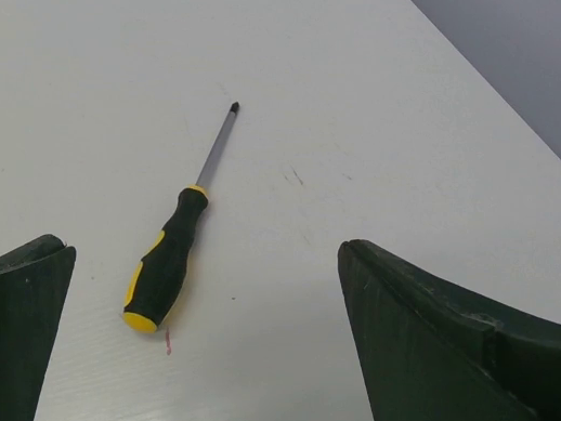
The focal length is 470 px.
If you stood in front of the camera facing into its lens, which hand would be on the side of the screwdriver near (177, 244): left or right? Right.
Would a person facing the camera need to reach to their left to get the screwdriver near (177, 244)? No.
